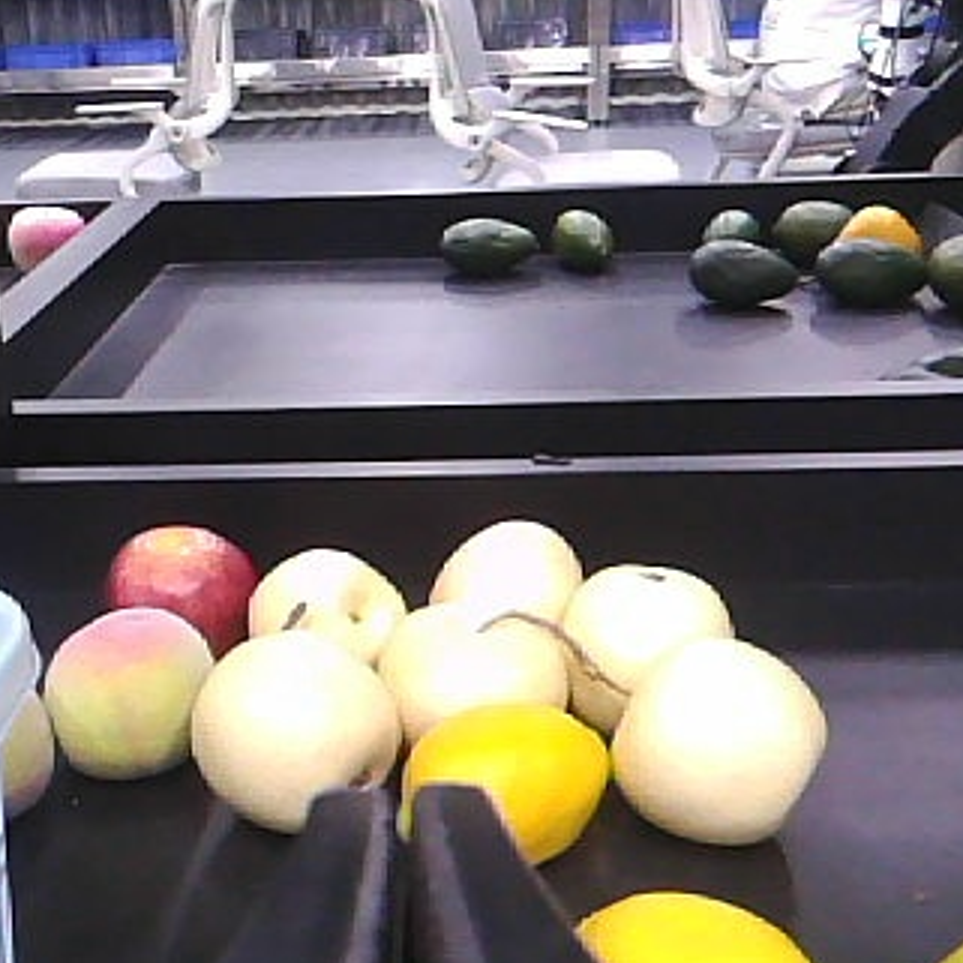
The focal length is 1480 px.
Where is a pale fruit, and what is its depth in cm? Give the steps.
Pixel: (727, 730)
Edge pixels: (673, 832), (763, 652)
Size in pixels = √((763 - 673)² + (832 - 652)²) = 201 px
True size ≈ 7.9 cm
Depth = focal length × true size / size in pixels = 1480 × 7.9 / 201 = 58.2 cm
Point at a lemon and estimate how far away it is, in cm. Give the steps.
Pixel: (538, 760)
Edge pixels: (415, 745), (598, 802)
Size in pixels = √((598 - 415)² + (802 - 745)²) = 192 px
True size ≈ 7.4 cm
Depth = focal length × true size / size in pixels = 1480 × 7.4 / 192 = 57.0 cm
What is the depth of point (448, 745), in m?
0.575
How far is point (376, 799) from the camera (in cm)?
11.1
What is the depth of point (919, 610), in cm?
77.8
